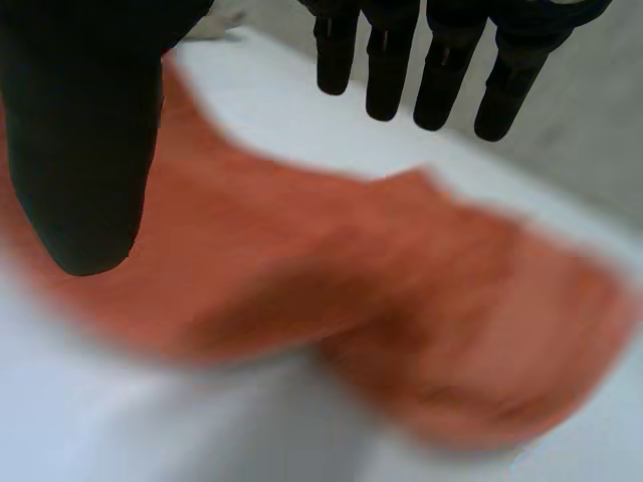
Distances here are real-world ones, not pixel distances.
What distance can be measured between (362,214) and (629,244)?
0.455 metres

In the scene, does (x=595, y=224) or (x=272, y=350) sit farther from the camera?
(x=595, y=224)

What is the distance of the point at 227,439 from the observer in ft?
0.575

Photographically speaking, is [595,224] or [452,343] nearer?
[452,343]

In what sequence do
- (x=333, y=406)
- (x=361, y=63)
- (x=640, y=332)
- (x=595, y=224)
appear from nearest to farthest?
(x=333, y=406) → (x=640, y=332) → (x=595, y=224) → (x=361, y=63)

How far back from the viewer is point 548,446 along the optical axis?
0.227 m

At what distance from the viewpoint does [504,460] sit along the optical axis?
0.211 meters

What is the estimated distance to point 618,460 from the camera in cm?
23.6

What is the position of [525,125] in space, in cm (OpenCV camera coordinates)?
(32.9, -17.8, 62.2)

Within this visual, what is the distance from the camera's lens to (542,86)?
1.945ft

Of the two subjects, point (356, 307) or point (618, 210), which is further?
point (618, 210)

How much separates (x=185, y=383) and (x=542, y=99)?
64.1 centimetres

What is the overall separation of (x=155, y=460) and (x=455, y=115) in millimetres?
672

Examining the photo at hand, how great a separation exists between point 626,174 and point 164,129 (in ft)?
2.049

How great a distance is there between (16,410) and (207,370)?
7.8 centimetres

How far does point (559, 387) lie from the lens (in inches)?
10.61

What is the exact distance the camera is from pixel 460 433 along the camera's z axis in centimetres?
21.7

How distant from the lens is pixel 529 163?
63.6 centimetres

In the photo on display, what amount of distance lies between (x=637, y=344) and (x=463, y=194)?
232 mm

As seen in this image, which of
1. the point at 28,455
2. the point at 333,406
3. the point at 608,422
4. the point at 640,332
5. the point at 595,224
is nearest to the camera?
the point at 28,455

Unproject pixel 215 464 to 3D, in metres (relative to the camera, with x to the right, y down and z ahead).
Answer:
(-0.043, 0.095, 0.165)

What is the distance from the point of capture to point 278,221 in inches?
12.54

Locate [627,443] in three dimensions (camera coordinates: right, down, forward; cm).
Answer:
(19.6, 13.0, 24.9)
